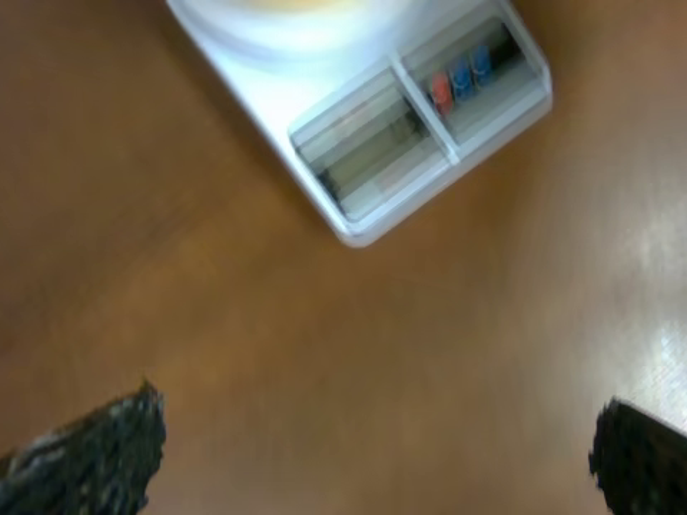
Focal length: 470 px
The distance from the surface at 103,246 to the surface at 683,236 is 33.5 centimeters.
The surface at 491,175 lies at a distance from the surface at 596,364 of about 12.7 centimeters.
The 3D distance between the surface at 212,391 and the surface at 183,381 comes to 1.6 centimeters.
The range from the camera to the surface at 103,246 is 25.4 centimeters.
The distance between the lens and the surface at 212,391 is 24.9 centimeters.
